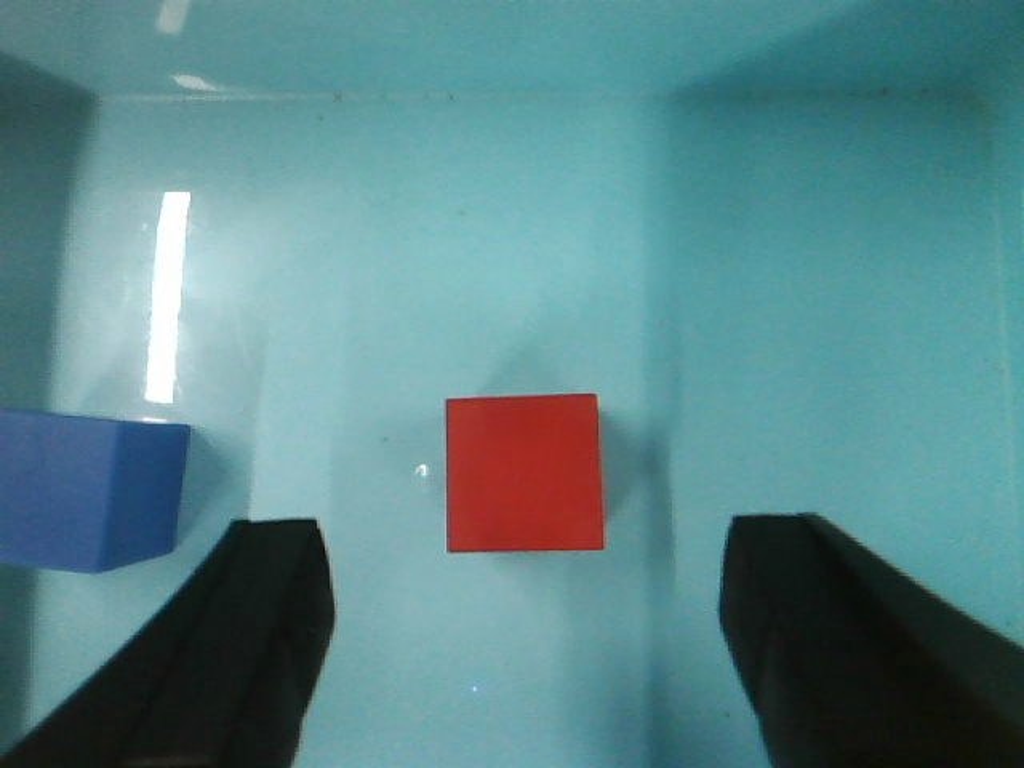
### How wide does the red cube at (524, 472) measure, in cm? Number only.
3.5

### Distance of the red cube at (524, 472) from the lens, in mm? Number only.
178

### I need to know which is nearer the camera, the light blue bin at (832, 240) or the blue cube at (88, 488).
blue cube

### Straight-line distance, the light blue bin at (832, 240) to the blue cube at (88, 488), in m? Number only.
0.199

